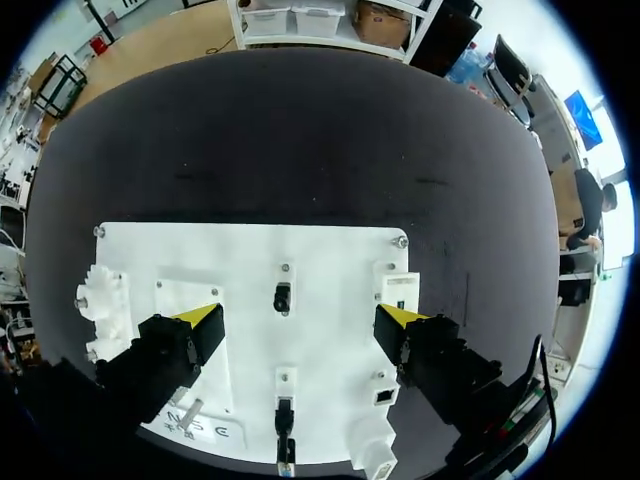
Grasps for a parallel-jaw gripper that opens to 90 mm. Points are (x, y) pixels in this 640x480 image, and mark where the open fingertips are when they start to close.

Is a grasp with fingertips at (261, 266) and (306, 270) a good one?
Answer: No

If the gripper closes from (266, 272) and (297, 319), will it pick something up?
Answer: Yes

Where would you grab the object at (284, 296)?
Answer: [[260, 288], [306, 293]]

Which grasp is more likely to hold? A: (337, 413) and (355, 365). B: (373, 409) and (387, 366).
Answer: B

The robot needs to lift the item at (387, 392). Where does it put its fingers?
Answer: [[355, 392], [403, 385]]

